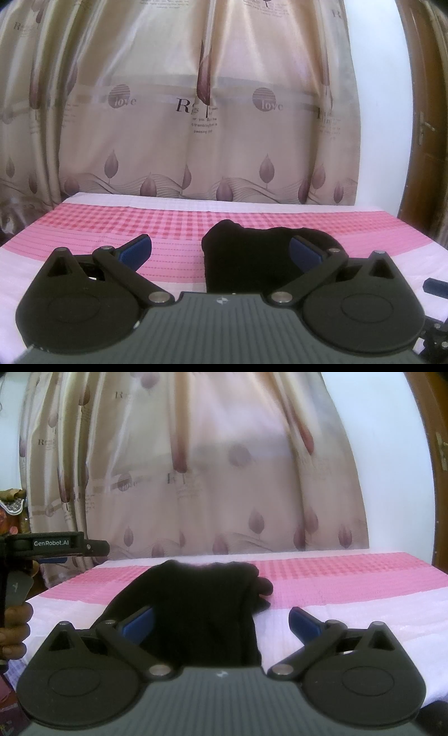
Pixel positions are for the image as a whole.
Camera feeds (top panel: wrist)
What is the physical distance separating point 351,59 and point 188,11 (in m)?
0.605

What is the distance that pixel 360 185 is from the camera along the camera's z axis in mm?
709

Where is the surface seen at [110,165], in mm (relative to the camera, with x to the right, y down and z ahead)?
(-365, -67, 611)

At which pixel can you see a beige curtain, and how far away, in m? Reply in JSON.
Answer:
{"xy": [196, 112], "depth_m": 0.556}

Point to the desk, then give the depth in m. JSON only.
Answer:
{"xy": [168, 224], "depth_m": 0.480}

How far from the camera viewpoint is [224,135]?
615 millimetres

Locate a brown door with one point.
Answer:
(426, 126)

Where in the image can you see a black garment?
(246,260)

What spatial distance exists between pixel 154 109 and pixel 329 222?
24.29 inches

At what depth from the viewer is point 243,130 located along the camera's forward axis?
617mm

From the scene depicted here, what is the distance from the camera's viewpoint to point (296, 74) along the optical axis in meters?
0.573

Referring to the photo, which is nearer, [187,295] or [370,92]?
[187,295]

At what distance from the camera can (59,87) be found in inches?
17.40

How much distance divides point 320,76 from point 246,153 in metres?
0.360

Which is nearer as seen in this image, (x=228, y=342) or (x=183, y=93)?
(x=228, y=342)

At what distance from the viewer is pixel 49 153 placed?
0.498 m

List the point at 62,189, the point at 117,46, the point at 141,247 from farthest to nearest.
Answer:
the point at 62,189
the point at 117,46
the point at 141,247

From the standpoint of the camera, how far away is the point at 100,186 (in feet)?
2.046

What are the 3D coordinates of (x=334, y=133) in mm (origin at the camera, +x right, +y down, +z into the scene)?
(379, -175, 604)

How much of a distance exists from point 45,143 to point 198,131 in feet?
1.697

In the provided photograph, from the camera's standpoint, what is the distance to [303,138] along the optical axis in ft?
2.086
